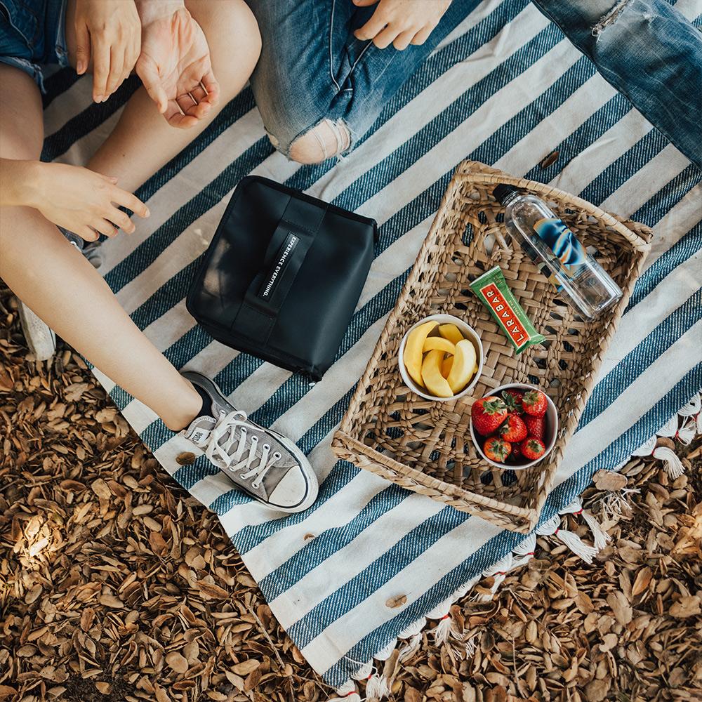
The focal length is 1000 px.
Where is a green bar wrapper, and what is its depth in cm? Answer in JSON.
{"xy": [506, 309], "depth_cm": 141.7}
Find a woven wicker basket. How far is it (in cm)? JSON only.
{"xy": [549, 366], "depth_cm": 144.6}
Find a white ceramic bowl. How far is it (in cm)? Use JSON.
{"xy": [466, 335], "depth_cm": 142.1}
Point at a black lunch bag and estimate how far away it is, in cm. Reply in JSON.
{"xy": [283, 276], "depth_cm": 141.1}
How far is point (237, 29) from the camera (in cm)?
136.5
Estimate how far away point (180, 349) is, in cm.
155.1
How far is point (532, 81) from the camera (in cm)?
154.5
